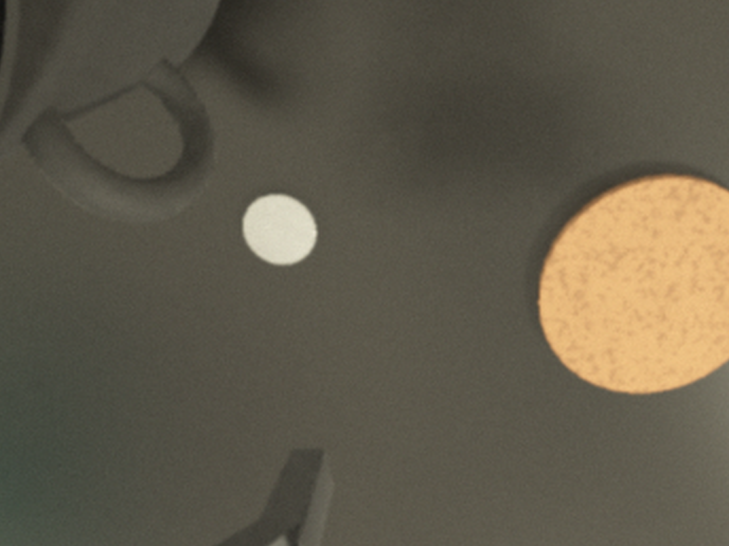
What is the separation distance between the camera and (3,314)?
0.848ft

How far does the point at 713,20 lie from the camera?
6.46 inches

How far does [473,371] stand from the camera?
23.6 cm

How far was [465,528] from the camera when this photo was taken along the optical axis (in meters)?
0.280

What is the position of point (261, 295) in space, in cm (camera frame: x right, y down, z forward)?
(-3.8, 0.8, 23.3)

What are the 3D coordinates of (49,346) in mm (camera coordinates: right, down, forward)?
(-143, 31, 262)

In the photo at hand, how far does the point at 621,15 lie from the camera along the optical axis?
0.169m

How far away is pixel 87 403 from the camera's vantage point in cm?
27.5

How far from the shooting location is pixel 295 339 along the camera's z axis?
24.0cm

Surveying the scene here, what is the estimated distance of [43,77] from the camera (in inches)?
4.31
